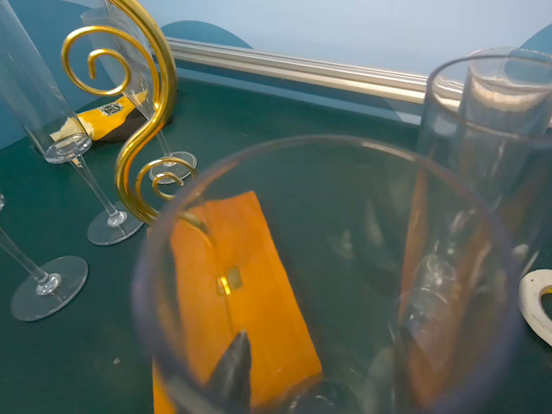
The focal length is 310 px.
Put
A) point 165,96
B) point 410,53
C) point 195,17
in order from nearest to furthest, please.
point 165,96 → point 410,53 → point 195,17

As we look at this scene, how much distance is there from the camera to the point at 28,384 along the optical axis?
31.3 cm

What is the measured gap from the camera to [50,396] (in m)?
0.302

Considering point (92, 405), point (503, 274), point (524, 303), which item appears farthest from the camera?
point (92, 405)

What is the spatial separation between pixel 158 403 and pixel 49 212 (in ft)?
1.076

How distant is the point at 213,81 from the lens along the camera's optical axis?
68.5cm

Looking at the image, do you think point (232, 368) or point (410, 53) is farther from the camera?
point (410, 53)

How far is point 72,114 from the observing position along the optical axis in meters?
0.333

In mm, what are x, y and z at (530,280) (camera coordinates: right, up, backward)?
(236, -64, -272)

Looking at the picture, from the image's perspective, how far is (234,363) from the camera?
0.085 m

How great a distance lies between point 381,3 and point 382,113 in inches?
6.23

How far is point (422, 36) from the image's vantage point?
0.405 m

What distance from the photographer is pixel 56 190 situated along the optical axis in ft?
1.642

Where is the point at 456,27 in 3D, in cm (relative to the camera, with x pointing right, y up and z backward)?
(24.4, 22.6, -37.2)

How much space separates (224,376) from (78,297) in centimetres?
34.0

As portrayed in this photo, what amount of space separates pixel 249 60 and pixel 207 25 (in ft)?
0.511

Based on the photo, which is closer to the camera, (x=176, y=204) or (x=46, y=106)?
(x=176, y=204)

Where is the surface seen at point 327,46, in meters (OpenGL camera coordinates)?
(0.089, 0.256, -0.499)

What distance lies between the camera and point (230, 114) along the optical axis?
0.583 m

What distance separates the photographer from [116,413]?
283 millimetres

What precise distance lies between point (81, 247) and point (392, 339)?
386 mm

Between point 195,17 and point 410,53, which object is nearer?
point 410,53

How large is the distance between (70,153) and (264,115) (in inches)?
12.07
